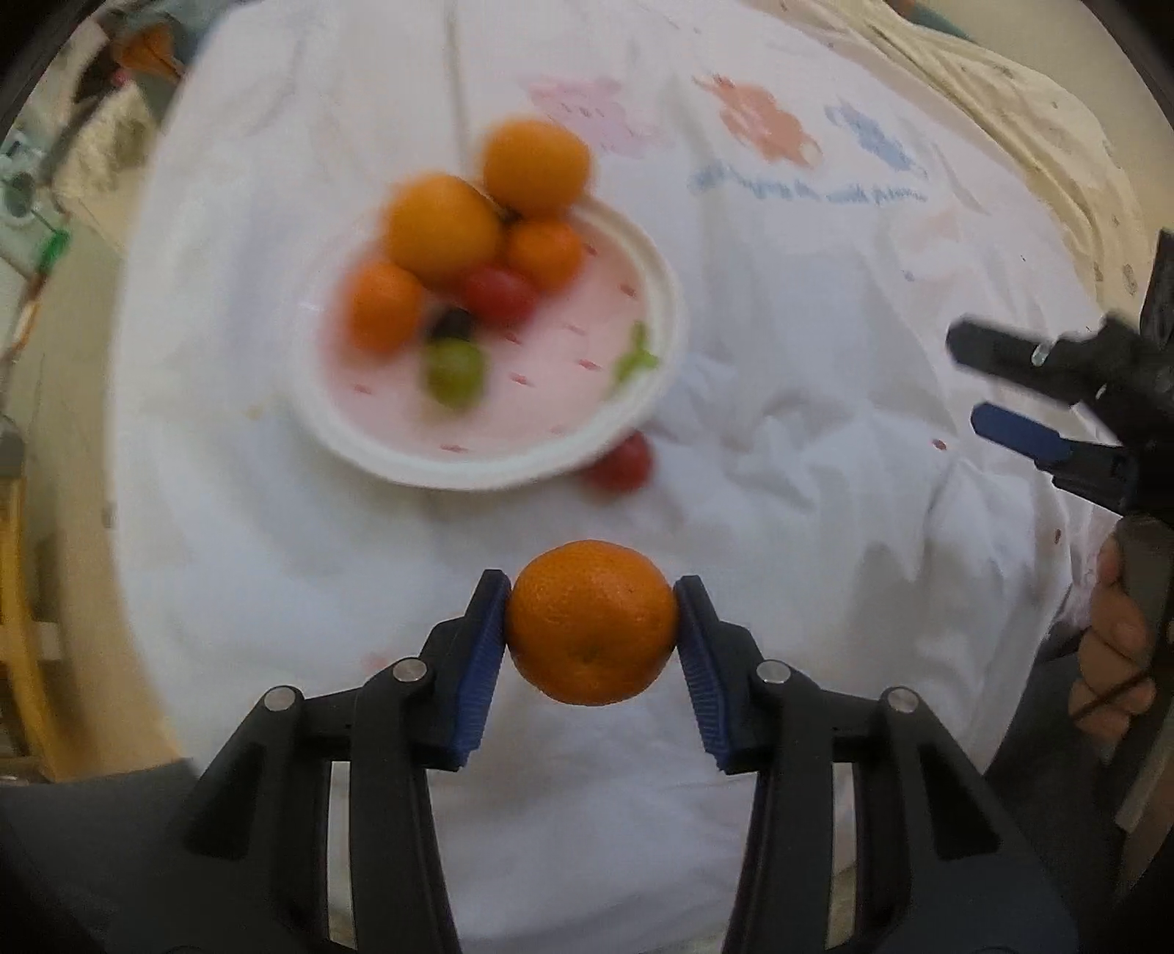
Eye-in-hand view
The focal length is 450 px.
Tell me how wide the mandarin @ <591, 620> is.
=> Around 0.041 metres
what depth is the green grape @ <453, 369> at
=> Around 0.182 metres
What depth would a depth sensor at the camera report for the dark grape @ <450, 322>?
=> Around 0.199 metres
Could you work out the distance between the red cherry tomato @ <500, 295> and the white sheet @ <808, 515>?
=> Around 0.182 metres
